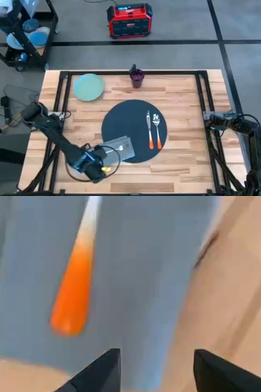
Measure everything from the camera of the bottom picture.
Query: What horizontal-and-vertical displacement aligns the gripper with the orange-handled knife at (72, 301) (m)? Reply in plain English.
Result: Depth aside, aligning with the orange-handled knife at (72, 301) needs a move of 0.050 m to the left and 0.008 m up.
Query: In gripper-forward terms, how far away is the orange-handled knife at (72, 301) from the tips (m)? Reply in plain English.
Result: Along where the gripper points, the separation between its tips and the orange-handled knife at (72, 301) is 0.060 m.
